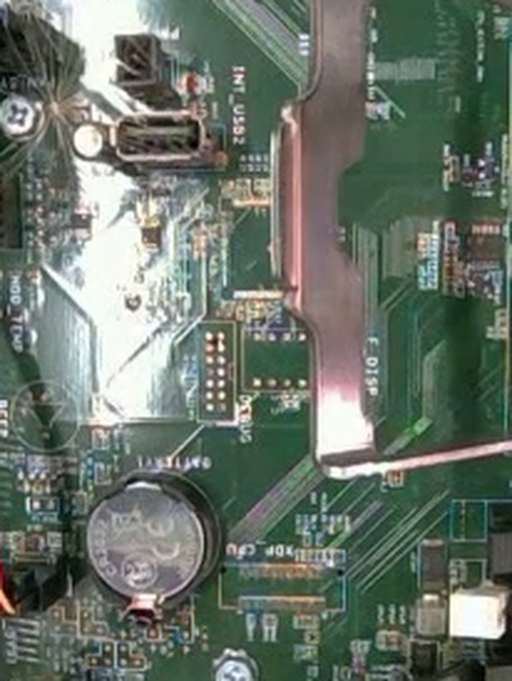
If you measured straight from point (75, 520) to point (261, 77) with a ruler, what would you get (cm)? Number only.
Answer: 8.1
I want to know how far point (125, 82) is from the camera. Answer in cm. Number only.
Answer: 15.7
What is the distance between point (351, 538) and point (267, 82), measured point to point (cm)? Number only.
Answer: 7.6
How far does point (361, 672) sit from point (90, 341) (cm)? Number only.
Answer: 7.2
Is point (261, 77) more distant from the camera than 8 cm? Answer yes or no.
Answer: yes
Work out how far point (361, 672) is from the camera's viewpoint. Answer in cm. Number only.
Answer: 16.5
